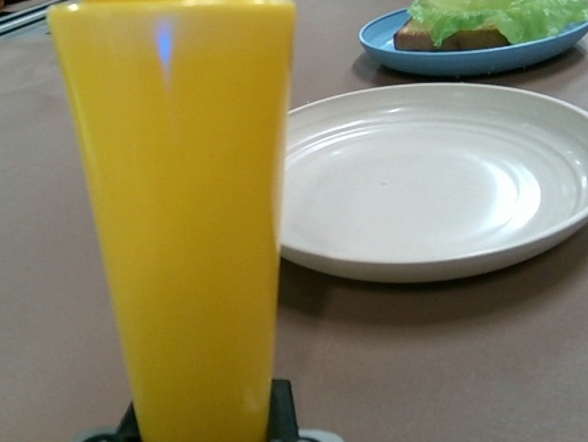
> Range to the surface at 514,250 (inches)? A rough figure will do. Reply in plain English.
The depth of the surface at 514,250 is 8 inches.
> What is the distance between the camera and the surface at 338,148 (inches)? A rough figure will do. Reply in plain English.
From the viewpoint of this photo, the surface at 338,148 is 13 inches away.
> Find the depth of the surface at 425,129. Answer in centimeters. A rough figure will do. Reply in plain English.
The surface at 425,129 has a depth from the camera of 33 centimeters.
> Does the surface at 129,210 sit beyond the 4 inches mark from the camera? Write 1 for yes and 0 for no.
0
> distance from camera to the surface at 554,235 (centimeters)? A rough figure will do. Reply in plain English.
From the viewpoint of this photo, the surface at 554,235 is 20 centimeters away.
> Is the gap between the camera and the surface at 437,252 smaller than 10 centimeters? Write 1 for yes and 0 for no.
0
